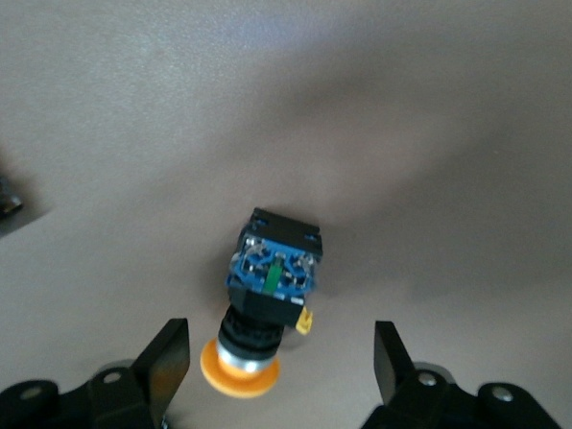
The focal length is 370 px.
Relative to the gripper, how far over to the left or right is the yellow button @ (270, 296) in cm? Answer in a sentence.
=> The left-right offset of the yellow button @ (270, 296) with respect to the end effector is 0.5 cm to the left.
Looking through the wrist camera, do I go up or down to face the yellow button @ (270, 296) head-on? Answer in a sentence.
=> Seen from the hand camera, aiming at the yellow button @ (270, 296) calls for a shift up.
